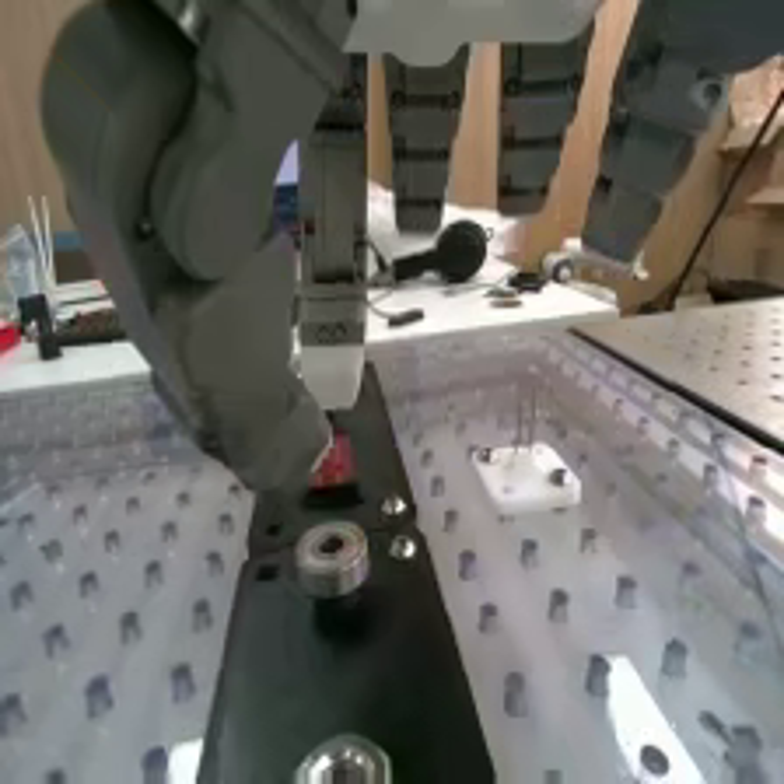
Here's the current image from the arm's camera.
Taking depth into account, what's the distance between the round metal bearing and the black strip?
3.4 centimetres
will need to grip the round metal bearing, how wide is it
2.3 centimetres
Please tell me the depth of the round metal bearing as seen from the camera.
14.7 centimetres
